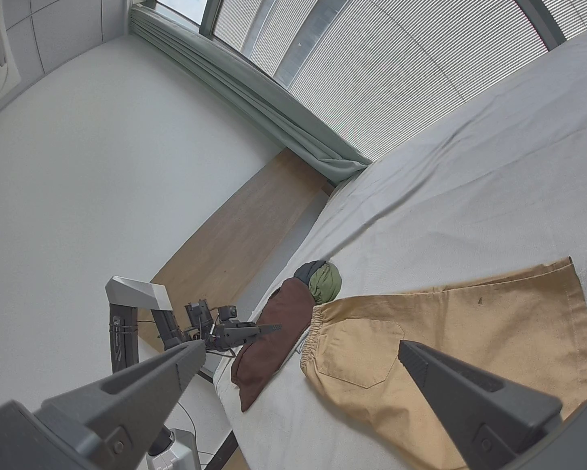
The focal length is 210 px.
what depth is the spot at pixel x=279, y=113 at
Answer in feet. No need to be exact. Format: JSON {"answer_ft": 4}
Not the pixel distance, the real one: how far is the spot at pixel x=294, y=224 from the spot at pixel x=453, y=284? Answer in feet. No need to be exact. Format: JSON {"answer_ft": 4}
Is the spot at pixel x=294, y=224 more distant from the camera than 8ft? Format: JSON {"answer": false}
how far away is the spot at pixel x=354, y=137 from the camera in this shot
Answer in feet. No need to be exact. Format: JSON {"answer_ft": 4}
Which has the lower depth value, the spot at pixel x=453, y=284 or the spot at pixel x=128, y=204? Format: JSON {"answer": "spot at pixel x=453, y=284"}
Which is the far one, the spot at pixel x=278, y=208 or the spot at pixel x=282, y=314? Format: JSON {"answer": "spot at pixel x=278, y=208"}
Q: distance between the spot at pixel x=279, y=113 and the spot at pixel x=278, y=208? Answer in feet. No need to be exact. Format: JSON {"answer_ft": 2}
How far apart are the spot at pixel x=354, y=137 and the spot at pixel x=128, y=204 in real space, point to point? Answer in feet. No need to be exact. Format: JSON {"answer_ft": 5}
